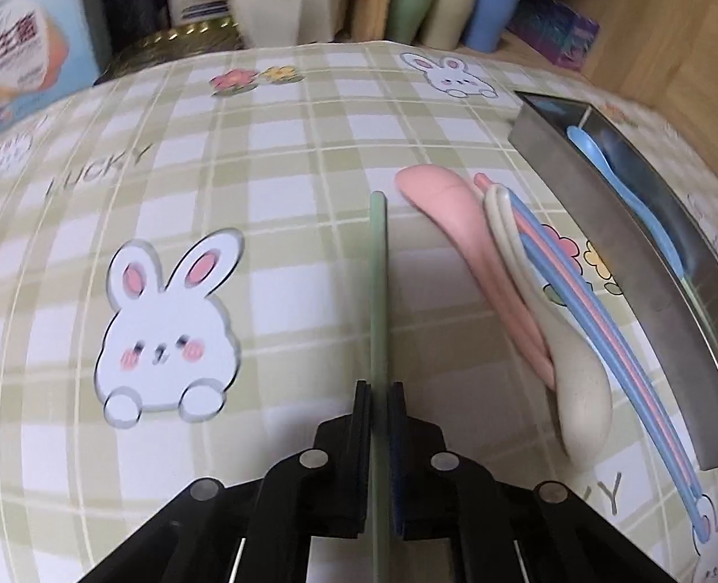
Is it the surface at (279, 354) or the surface at (274, 102) that's farther from the camera? Answer in a sentence. Ranking the surface at (279, 354) and the surface at (274, 102) by depth, the farther comes out as the surface at (274, 102).
quick q: the surface at (247, 395) under 5.3 cm from the cam? (Y/N) N
Okay, the surface at (347, 27) versus the surface at (417, 353): which one's closer to the camera? Answer in a sentence. Of the surface at (347, 27) and the surface at (417, 353), nearest the camera position is the surface at (417, 353).
Depth check: is the surface at (132, 384) in front of the surface at (405, 113) from the camera's point of view? (Y/N) Y
